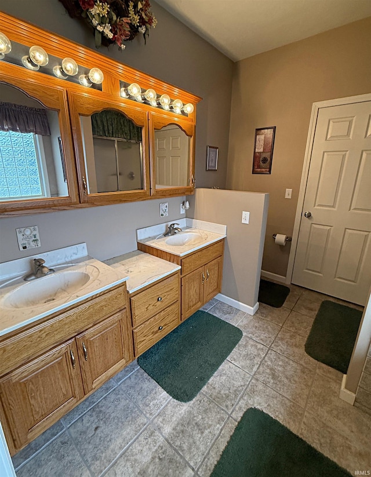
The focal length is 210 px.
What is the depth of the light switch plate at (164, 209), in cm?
224.6
